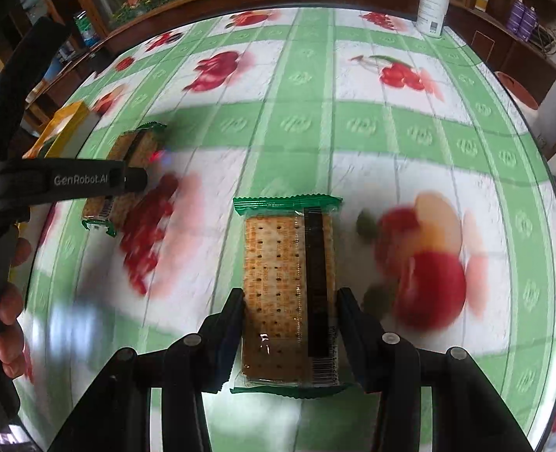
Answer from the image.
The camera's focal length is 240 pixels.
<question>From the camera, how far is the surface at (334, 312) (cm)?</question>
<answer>10.2cm</answer>
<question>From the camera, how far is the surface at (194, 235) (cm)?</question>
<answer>15.0cm</answer>
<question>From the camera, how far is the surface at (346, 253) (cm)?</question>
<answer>13.1cm</answer>
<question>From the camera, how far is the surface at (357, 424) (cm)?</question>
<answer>9.2cm</answer>
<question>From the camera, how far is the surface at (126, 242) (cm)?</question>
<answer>15.7cm</answer>
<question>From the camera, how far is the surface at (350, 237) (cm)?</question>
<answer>13.4cm</answer>
